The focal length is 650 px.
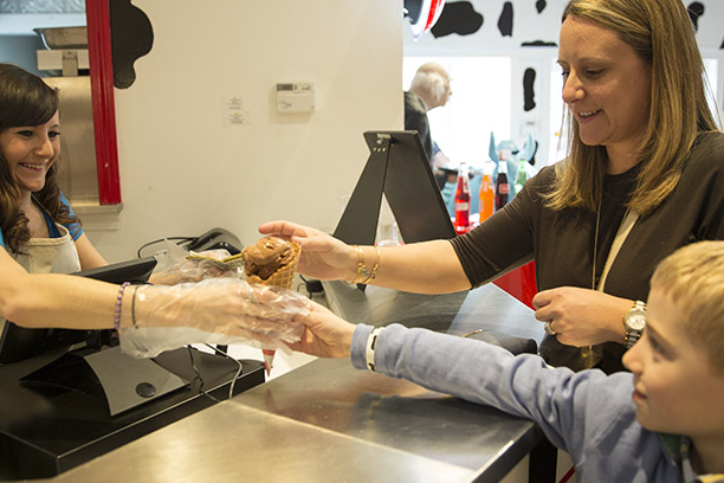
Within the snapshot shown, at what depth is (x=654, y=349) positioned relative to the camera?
874 mm

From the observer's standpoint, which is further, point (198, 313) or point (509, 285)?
point (509, 285)

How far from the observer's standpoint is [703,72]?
57.6 inches

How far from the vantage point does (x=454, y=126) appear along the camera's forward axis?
634cm

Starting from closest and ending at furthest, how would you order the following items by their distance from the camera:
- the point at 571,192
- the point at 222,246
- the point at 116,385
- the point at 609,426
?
the point at 609,426, the point at 116,385, the point at 571,192, the point at 222,246

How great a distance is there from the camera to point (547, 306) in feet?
4.59

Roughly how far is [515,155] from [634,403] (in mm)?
4509

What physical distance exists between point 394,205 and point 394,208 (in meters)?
0.01

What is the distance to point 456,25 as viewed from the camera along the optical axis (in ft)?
19.2

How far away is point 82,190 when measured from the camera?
365 cm

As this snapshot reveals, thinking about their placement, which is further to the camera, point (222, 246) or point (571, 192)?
point (222, 246)

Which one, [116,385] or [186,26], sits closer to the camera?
[116,385]

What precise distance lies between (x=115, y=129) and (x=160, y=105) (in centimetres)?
27

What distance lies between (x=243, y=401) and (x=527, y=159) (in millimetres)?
5347

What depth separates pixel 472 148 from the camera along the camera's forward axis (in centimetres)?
640

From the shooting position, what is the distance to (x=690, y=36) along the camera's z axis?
1412 mm

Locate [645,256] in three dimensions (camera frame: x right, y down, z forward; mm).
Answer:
(614, 32, 1393)

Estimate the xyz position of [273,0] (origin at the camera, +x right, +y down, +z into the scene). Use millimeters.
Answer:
(-469, -1283, 3482)

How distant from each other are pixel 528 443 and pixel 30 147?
5.03 feet

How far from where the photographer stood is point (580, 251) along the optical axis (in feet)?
5.05

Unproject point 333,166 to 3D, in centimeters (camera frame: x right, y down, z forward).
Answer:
(-16, -42, 365)

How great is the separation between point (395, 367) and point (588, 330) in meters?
0.43

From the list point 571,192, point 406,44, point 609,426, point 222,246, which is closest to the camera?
point 609,426
